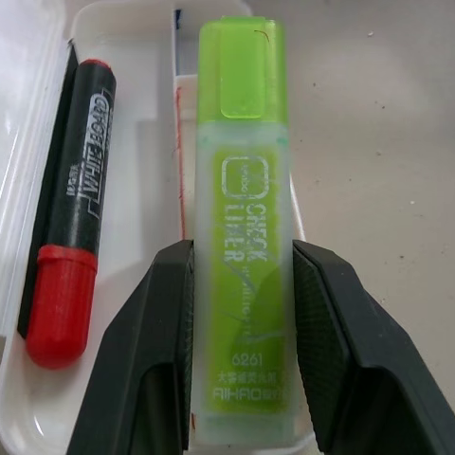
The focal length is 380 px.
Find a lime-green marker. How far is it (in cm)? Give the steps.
Pixel: (244, 266)
Edge pixels: (194, 236), (293, 229)
Size in pixels = √((293 − 194)² + (236 − 229)²) = 99 px
True size ≈ 2.3 cm
Depth = focal length × true size ÷ size in pixels = 380 × 2.3 ÷ 99 = 8.8 cm
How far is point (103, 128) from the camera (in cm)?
14.1
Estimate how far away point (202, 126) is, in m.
0.094
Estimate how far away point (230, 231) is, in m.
0.086
